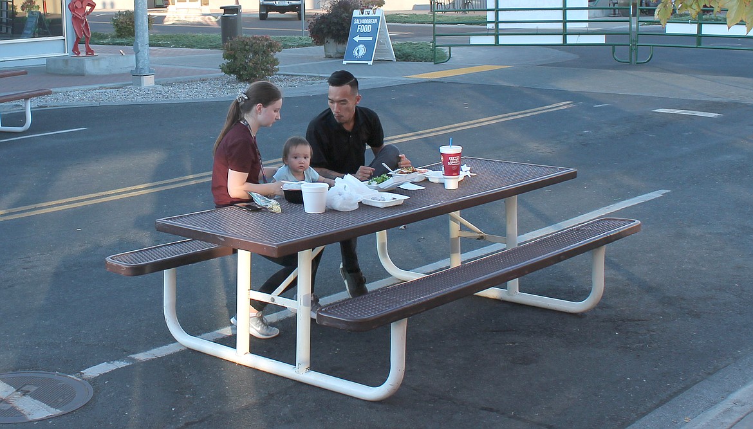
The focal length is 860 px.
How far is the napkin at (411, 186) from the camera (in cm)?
507.8
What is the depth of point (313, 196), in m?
4.48
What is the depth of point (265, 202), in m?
4.60
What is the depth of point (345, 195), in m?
4.54
